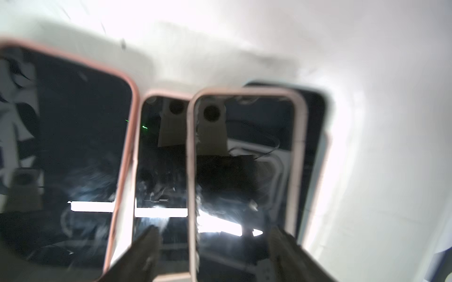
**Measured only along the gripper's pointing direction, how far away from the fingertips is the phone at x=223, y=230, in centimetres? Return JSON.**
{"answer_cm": 1.5}

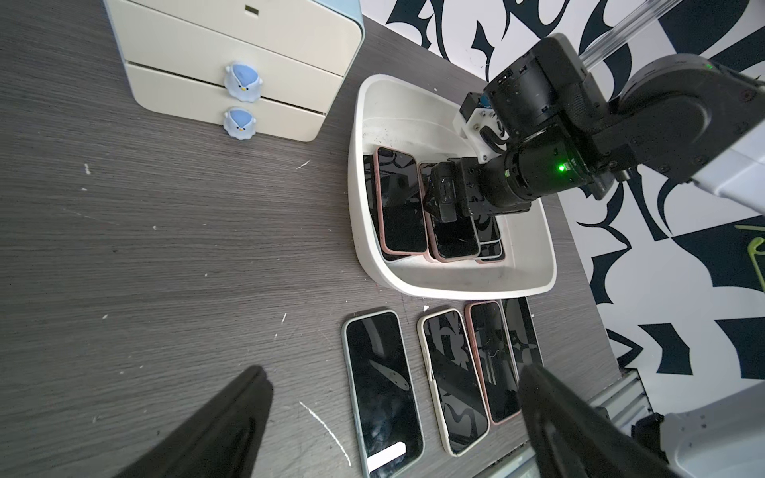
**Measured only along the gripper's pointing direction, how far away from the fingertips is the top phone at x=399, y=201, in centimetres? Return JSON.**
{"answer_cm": 28.9}

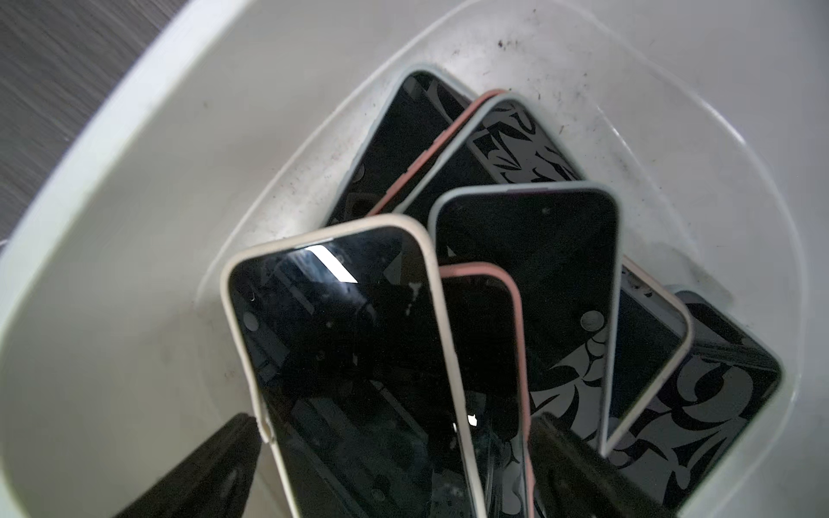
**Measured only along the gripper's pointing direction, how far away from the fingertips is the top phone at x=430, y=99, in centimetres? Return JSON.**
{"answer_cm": 8.2}

